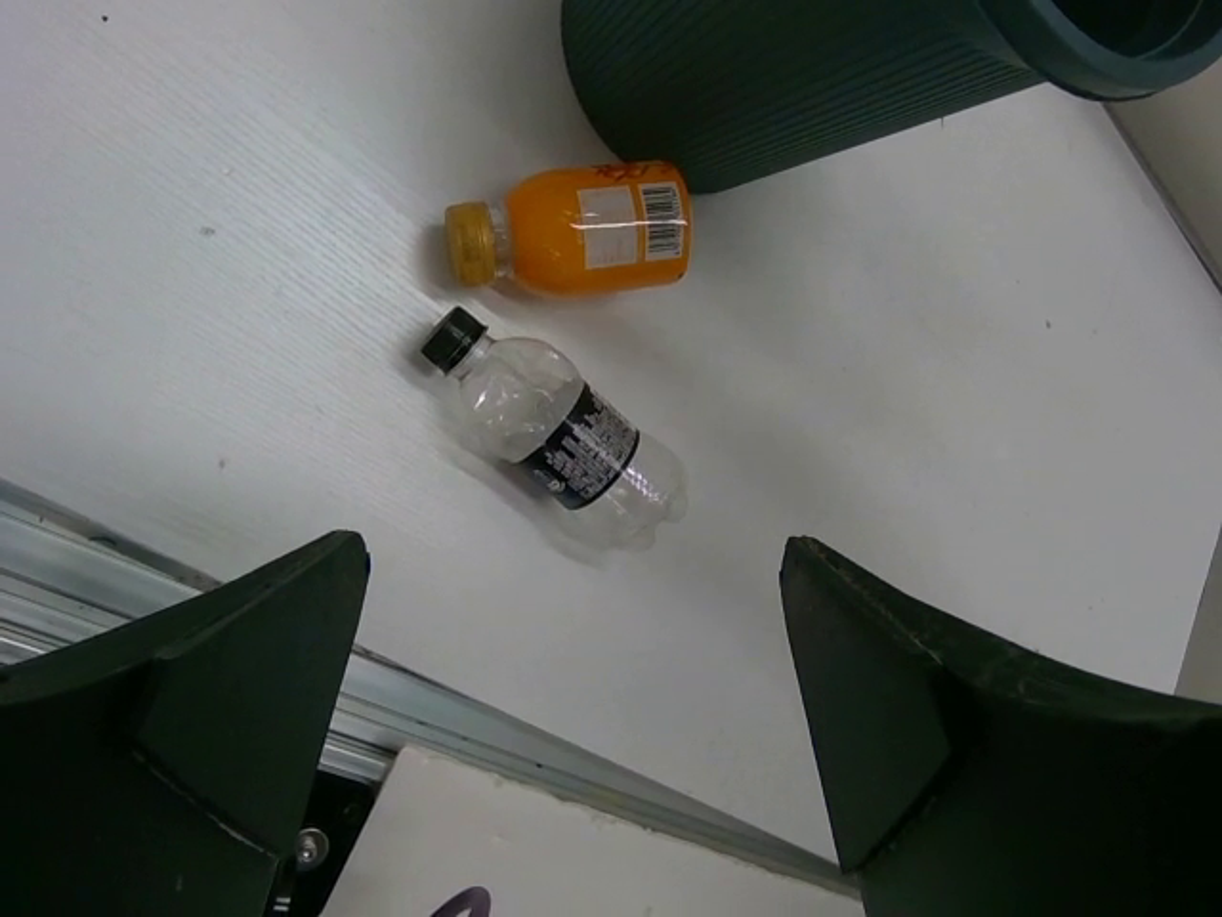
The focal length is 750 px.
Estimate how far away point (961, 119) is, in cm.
57.9
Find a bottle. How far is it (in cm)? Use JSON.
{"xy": [537, 415], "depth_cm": 35.7}
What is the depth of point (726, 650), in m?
0.482
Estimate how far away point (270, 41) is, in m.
0.341
